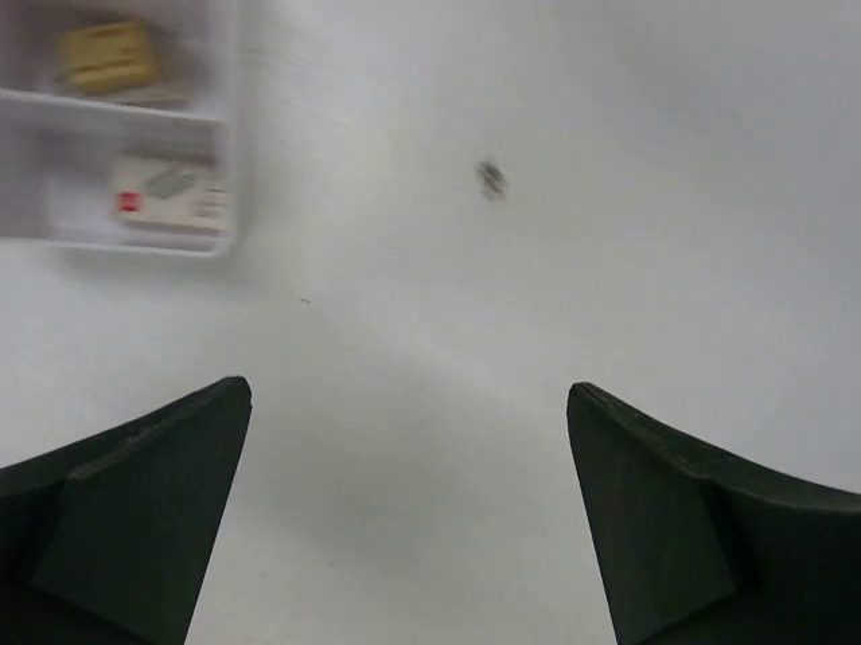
Q: How far does the camera sit from the yellow block @ 104,54?
A: 21.4 cm
Q: Please estimate the fingertips' distance from the white divided organizer @ 229,128.
A: 17.7 cm
Q: Could you work out how far sideways the hand needs to shift to line up with the yellow block @ 104,54?
A: 12.8 cm to the left
